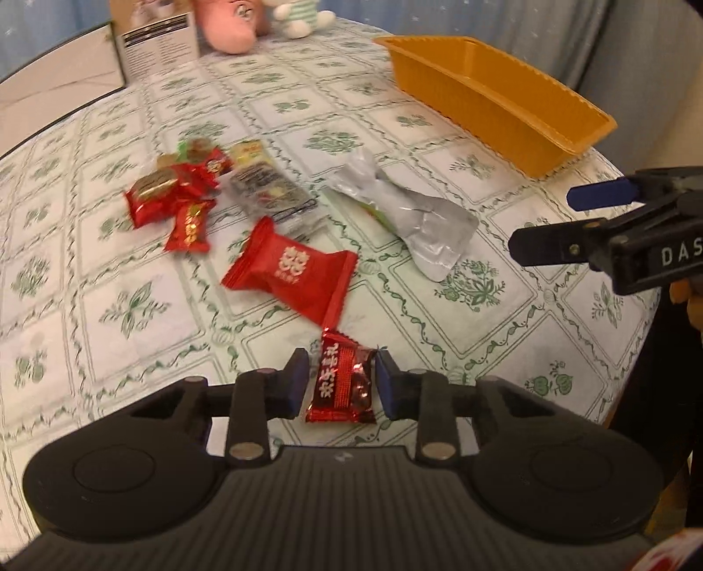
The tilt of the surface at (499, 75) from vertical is 14°.
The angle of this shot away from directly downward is 32°.
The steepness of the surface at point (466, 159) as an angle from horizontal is 0°.
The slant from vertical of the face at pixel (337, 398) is 79°.
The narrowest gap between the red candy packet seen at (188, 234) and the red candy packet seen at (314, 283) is 3 centimeters.
